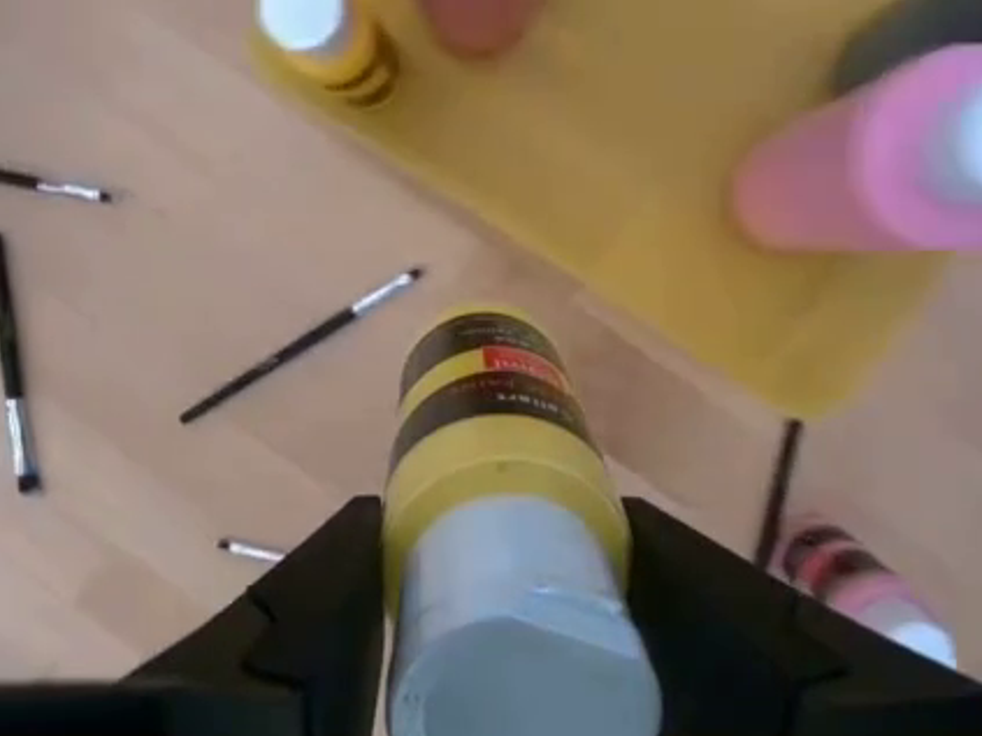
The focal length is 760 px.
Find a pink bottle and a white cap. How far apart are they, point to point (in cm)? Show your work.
Pink bottle: at (934, 163), depth ≈ 17.6 cm
White cap: at (521, 706), depth ≈ 7.4 cm
Offset in the image plane ≈ 14.0 cm
Depth offset = 17.6 - 7.4 = 10.2 cm
Straight-line distance = sqrt(offset in the image plane^2 + depth offset^2) = sqrt(14.0^2 + 10.2^2) = 17.3 cm
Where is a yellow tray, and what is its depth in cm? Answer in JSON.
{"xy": [583, 138], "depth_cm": 32.2}
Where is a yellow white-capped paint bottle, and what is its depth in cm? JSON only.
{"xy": [326, 33], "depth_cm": 23.2}
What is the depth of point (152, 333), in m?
0.367
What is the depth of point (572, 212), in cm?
32.9
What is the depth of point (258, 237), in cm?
35.1
